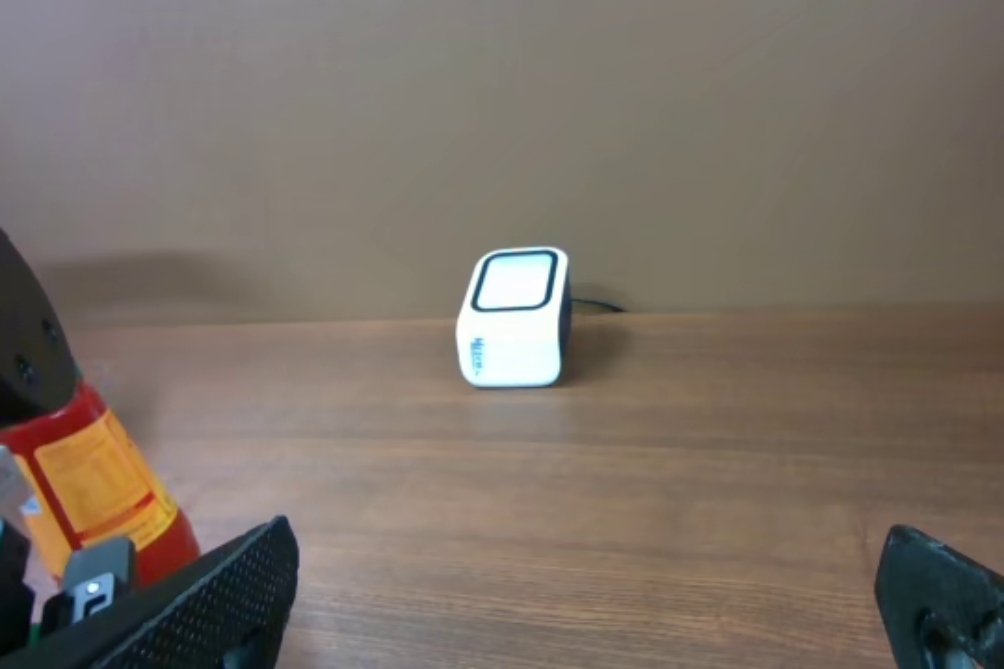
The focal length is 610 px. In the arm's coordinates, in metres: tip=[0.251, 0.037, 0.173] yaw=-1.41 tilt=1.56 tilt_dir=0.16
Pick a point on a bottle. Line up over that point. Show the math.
Bottle: pixel (92, 485)
Going straight down, the gripper lands: below the picture
Offset right in the picture ≈ -0.256 m
Offset up in the picture ≈ 0.161 m
Picture right, in the arm's axes = (cos(yaw), sin(yaw)) = (cos(-1.41), sin(-1.41)) = (0.160, -0.987)
Picture up, in the arm's axes = (-sin(yaw), cos(yaw)) = (0.987, 0.160)
Move = offset right × picture right + offset up × picture up = -0.256 × (0.160, -0.987) + 0.161 × (0.987, 0.160) = (0.118, 0.278) m
New position = tip + move = (0.251, 0.037) + (0.118, 0.278) = (0.369, 0.315) m
Length of the move = √(0.118² + 0.278²) = 0.302 m
Lined up to begin with (within 0.02 m)? 0.302 ≥ 0.02, so no
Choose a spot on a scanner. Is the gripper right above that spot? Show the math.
Scanner: pixel (514, 318)
Going straight down, the gripper lands: below the picture
Offset right in the picture ≈ -0.077 m
Offset up in the picture ≈ 0.393 m
Picture right, in the arm's axes = (cos(yaw), sin(yaw)) = (cos(-1.41), sin(-1.41)) = (0.160, -0.987)
Picture up, in the arm's axes = (-sin(yaw), cos(yaw)) = (0.987, 0.160)
Move = offset right × picture right + offset up × picture up = -0.077 × (0.160, -0.987) + 0.393 × (0.987, 0.160) = (0.376, 0.139) m
New position = tip + move = (0.251, 0.037) + (0.376, 0.139) = (0.627, 0.176) m
Length of the move = √(0.376² + 0.139²) = 0.401 m
Lined up (within 0.02 m)? 0.401 ≥ 0.02, so no
